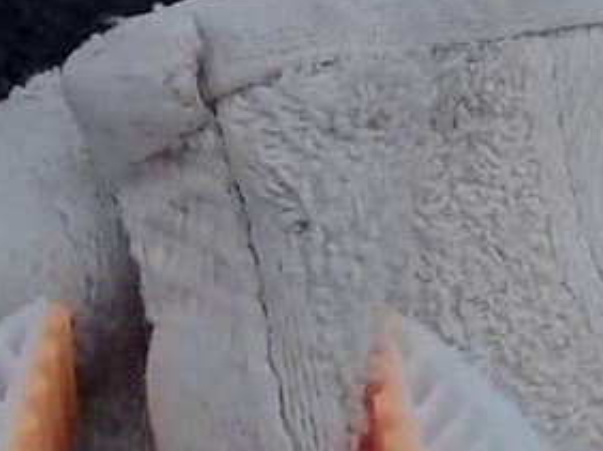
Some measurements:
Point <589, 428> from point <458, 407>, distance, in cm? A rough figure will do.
2 cm
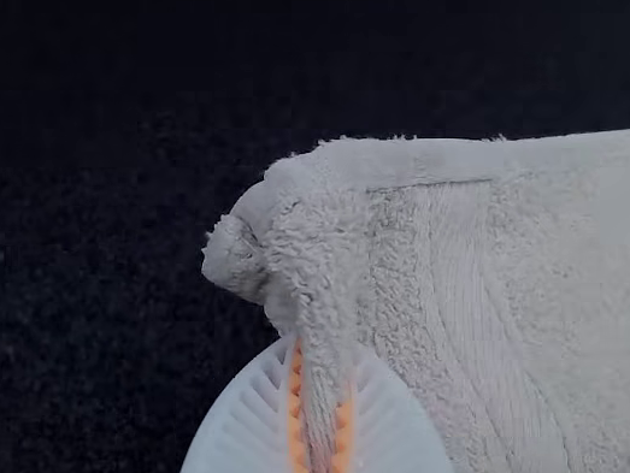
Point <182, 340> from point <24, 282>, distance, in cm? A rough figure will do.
5 cm
